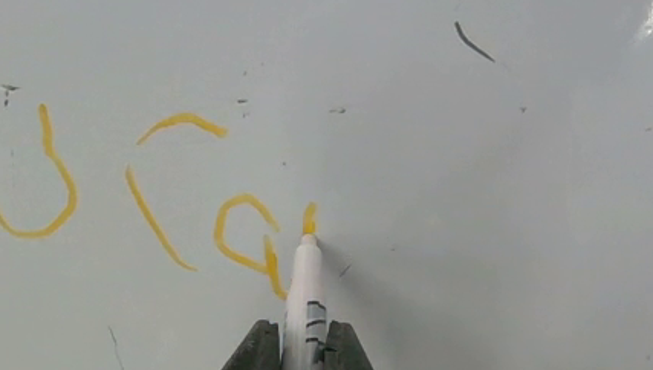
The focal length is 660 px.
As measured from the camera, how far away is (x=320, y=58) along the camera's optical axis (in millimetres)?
174

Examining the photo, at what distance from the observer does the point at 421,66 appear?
16.9 cm

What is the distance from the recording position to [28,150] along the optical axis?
0.202m

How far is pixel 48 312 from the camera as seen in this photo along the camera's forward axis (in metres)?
0.223

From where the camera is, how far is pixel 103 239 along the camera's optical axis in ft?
0.683

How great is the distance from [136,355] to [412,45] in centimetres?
13.8

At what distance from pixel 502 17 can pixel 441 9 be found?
0.015 metres

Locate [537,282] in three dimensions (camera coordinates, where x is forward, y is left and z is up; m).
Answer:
(0.182, -0.059, -0.027)

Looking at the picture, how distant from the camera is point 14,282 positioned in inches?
8.72

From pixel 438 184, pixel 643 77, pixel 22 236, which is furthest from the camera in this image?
pixel 22 236

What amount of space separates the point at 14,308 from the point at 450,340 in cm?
14.9

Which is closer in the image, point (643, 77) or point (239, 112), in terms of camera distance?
point (643, 77)

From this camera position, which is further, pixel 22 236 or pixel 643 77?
pixel 22 236

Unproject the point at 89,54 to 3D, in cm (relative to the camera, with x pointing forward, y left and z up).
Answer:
(18.7, 6.6, 3.6)

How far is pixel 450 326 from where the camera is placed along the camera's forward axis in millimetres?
192

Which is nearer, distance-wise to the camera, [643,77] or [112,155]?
[643,77]

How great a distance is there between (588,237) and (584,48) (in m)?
0.049

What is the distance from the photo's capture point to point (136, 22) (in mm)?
181

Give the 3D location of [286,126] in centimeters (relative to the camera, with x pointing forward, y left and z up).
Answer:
(18.2, 1.1, 1.6)

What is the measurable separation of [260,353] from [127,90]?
101 mm

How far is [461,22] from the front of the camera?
163 mm

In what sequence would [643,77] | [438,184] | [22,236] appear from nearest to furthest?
[643,77]
[438,184]
[22,236]

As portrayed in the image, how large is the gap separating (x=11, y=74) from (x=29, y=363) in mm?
105
